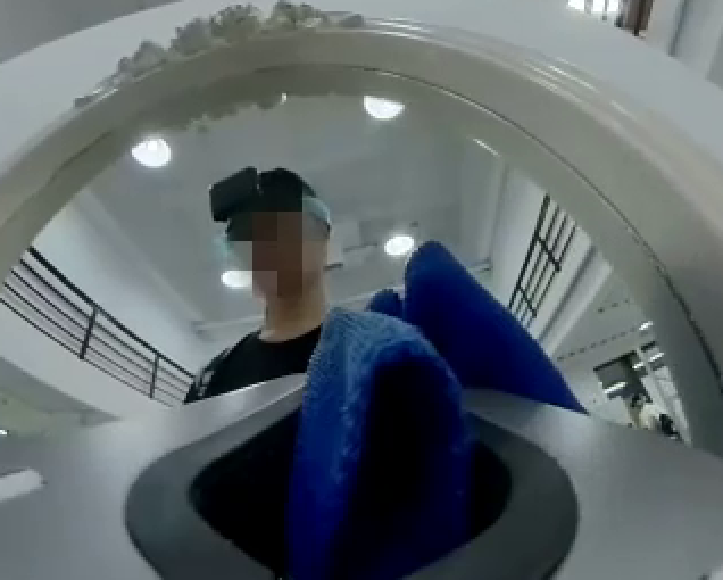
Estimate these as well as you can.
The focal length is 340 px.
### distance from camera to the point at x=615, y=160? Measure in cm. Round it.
14 cm

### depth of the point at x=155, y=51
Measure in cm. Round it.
26 cm

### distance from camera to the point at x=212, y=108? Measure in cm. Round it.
31 cm

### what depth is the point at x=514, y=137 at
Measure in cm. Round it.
19 cm

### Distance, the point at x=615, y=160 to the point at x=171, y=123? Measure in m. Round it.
0.39 m

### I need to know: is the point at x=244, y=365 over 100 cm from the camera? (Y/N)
N

